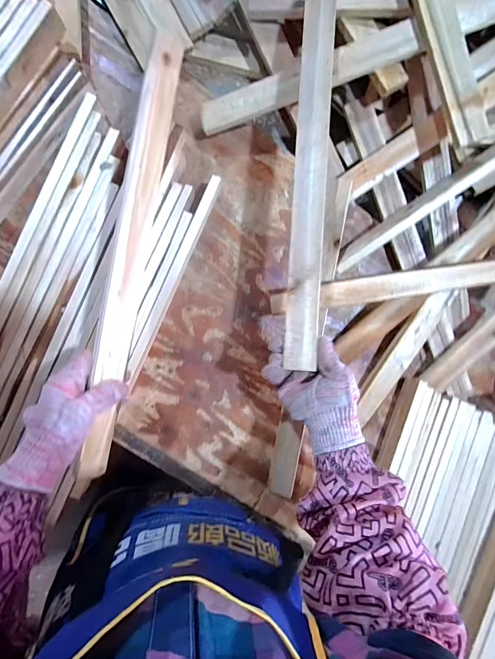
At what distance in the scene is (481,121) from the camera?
1.496 ft

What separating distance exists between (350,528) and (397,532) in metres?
0.045

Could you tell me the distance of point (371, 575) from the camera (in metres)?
0.307

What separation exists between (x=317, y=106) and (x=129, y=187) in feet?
0.846

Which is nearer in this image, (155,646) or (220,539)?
(155,646)

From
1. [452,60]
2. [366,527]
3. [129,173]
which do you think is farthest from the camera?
[452,60]

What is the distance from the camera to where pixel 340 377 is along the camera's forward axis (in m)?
0.404

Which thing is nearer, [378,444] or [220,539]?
[220,539]

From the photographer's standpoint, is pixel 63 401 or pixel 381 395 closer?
pixel 63 401

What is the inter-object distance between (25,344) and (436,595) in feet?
1.781

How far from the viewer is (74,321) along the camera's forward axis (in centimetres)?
48.1

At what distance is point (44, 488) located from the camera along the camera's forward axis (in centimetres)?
34.5

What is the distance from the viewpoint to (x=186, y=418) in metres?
0.538

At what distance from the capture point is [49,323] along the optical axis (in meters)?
0.477

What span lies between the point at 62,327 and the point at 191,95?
401 mm

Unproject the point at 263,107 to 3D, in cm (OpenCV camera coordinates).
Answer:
(2.3, -31.9, 49.3)

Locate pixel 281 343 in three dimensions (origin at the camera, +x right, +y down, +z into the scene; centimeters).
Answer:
(4.1, 1.8, 42.1)

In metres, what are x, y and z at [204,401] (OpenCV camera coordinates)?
(-0.067, 0.113, 0.541)

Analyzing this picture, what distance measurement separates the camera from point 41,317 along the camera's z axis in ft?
1.562

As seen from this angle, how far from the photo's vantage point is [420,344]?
1.776ft

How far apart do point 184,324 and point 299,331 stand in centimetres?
20.2

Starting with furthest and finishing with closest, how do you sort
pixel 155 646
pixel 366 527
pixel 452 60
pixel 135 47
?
pixel 135 47
pixel 452 60
pixel 366 527
pixel 155 646

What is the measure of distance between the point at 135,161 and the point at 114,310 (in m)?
0.180
